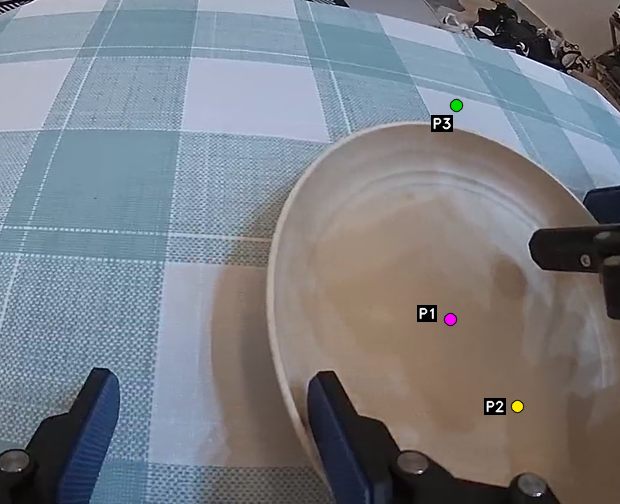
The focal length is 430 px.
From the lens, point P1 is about 20 cm away.
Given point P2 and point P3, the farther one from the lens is point P3.
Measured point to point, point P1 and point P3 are 21 cm apart.
